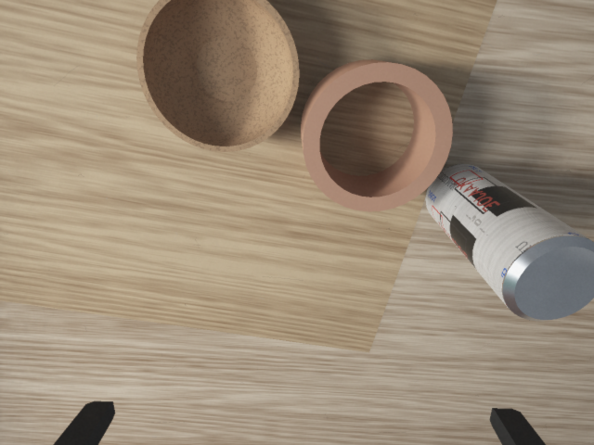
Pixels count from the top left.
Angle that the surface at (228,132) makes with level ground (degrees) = 54°
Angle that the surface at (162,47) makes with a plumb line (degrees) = 36°
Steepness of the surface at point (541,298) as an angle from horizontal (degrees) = 0°
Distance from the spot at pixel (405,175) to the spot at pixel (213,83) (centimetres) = 15.4 cm
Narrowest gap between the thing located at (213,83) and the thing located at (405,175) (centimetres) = 1.1 cm
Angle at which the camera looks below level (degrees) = 65°
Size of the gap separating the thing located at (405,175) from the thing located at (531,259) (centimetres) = 2.1 cm
